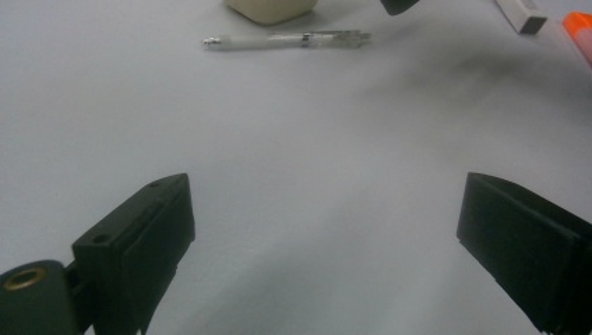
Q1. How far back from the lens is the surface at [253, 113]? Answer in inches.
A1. It's roughly 8.1 in from the lens.

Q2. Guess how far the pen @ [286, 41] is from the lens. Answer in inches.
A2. 10.3 in or so.

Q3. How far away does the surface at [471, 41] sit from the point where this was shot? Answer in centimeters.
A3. Around 29.9 cm.

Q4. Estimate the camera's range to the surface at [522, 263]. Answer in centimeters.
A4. I'd say 7.1 cm.

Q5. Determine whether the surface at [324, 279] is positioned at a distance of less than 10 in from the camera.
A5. Yes.

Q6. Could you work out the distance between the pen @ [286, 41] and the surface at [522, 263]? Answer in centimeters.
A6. That's roughly 24.1 cm.

